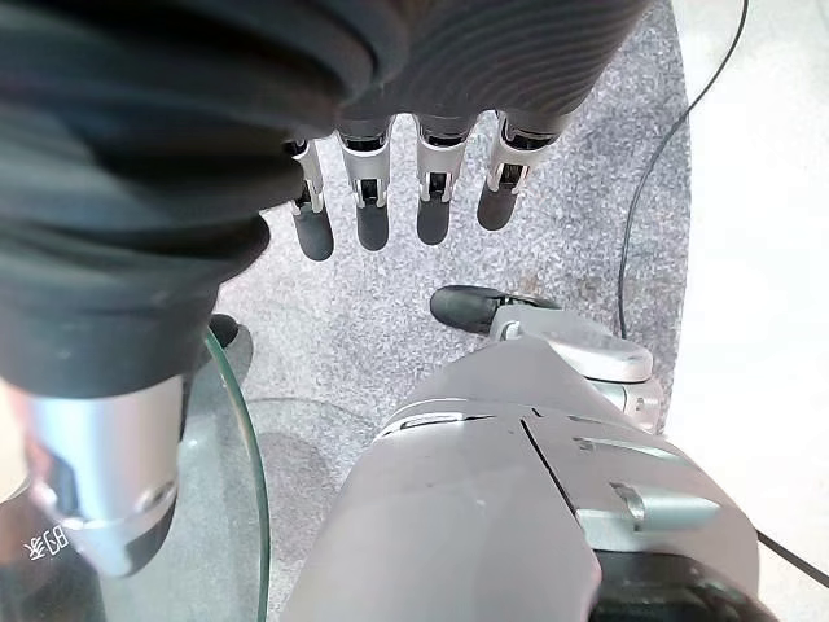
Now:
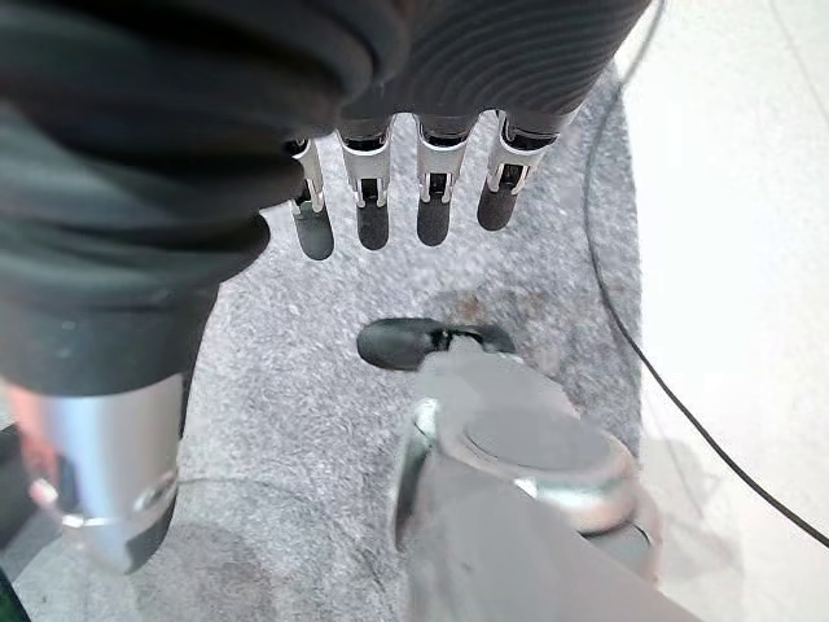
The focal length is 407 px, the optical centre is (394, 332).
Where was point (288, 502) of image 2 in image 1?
[357, 425]
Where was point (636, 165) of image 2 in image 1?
[694, 176]
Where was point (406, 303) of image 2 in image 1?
[475, 275]
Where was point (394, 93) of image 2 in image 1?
on the gripper
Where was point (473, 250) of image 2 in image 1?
[539, 236]
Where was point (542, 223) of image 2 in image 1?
[603, 219]
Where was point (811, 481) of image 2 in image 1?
[825, 476]
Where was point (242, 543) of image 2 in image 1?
[317, 453]
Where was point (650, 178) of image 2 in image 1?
[706, 189]
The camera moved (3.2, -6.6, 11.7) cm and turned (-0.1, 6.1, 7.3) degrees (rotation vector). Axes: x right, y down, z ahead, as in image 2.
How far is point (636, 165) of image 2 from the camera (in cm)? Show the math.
In image 1: (694, 176)
Lens distortion: small
With the camera's turn undone = (694, 176) rotated by (0.1, -6.1, -7.3) degrees = (612, 154)
Parallax in x = 612 - 636 = -24 px
Pixels from centre = 612 - 394 = 218 px
Depth = (focal length × move right - pixels from centre × move ahead) / parallax = (407 × 3.2 - 218 × 11.7) / (-24) = (1302.4 - 2550.6) / (-24) = -1248.2 / (-24) = 52.0 cm
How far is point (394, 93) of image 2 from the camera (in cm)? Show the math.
In image 1: it moves with the camera, so can't triangulate
Estimated depth ≈ 8.9 cm
